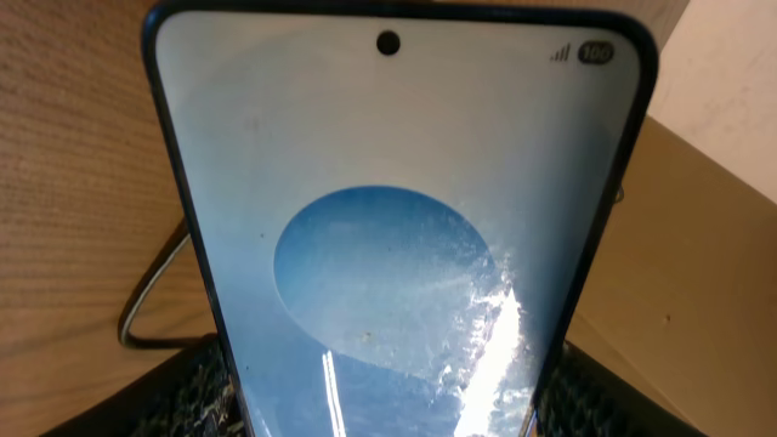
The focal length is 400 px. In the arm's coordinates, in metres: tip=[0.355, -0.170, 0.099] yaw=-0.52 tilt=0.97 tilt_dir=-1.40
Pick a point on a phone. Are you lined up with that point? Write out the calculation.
Phone: at (401, 135)
Spot straight below the gripper: (387, 358)
Offset right in the image ≈ 0.022 m
Offset up in the image ≈ 0.048 m
Image right, in the arm's axes = (cos(yaw), sin(yaw)) = (cos(-0.52), sin(-0.52)) = (0.868, -0.497)
Image up, in the arm's axes = (-sin(yaw), cos(yaw)) = (0.497, 0.868)
Move = offset right × image right + offset up × image up = 0.022 × (0.868, -0.497) + 0.048 × (0.497, 0.868) = (0.043, 0.031) m
Target = tip + move = (0.355, -0.170) + (0.043, 0.031) = (0.398, -0.139) m
Length of the move = √(0.043² + 0.031²) = 0.053 m
Lined up (within 0.02 m)? 0.053 ≥ 0.02, so no
